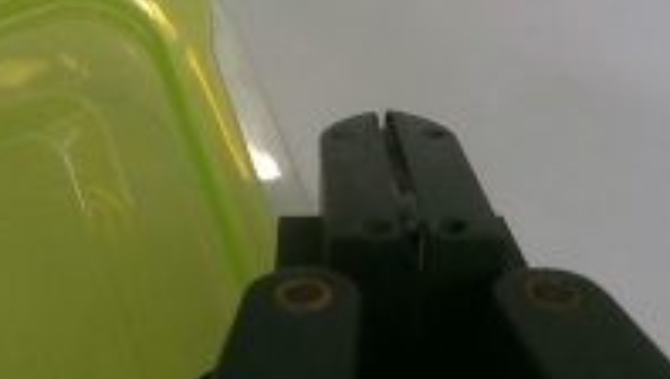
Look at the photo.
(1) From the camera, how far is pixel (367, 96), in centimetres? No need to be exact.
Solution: About 16 cm.
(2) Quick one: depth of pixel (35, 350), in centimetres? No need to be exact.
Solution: About 15 cm.
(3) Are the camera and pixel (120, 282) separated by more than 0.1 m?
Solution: Yes.
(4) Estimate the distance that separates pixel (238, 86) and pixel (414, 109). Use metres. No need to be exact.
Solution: About 0.04 m.
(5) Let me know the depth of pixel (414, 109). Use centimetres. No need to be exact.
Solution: About 16 cm.
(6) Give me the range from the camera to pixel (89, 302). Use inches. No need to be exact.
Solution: About 6 in.
